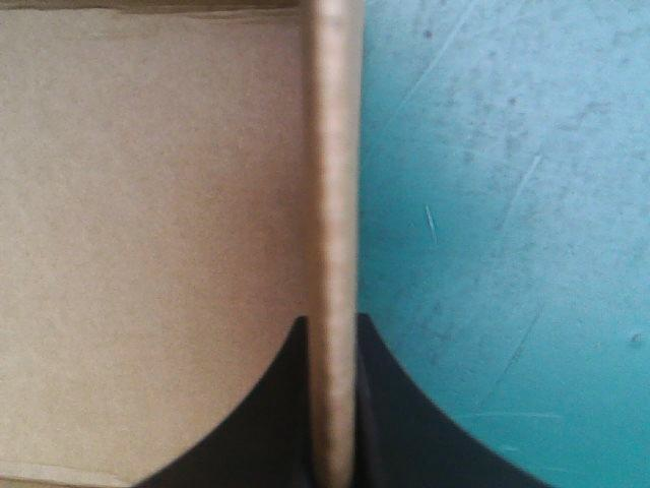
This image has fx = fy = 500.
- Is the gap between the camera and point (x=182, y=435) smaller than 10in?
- Yes.
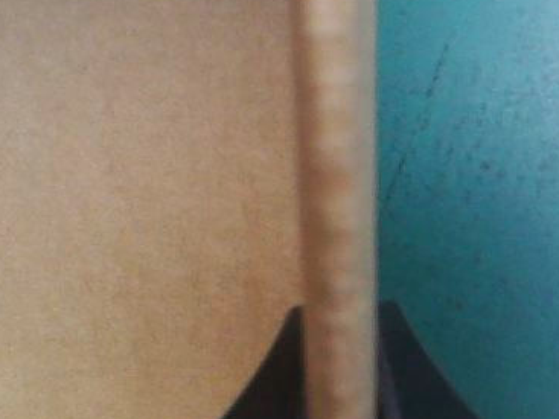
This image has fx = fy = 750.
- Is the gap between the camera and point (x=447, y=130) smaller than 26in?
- Yes.
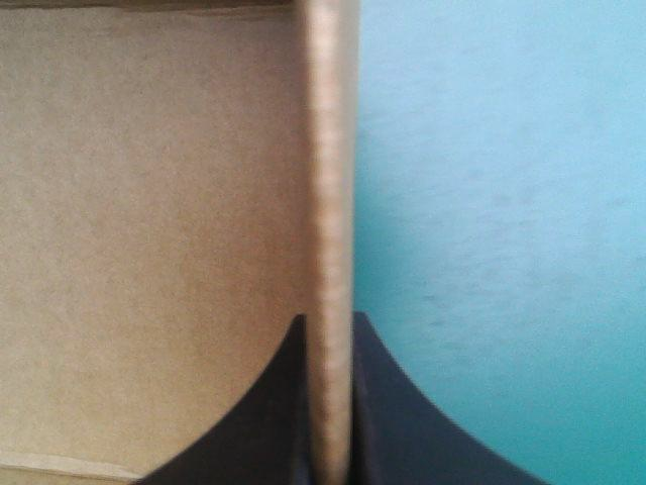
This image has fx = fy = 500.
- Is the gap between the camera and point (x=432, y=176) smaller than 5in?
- No.
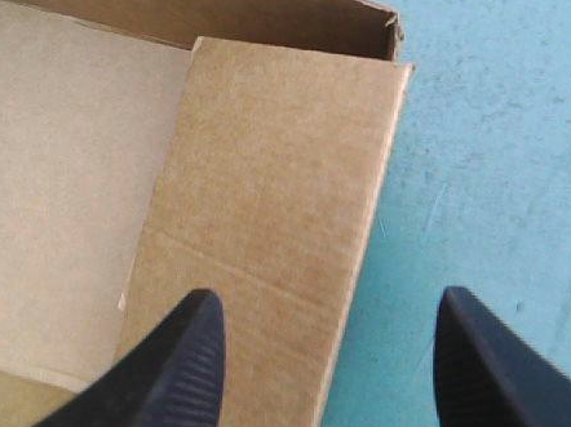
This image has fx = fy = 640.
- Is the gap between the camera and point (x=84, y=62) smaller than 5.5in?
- No.
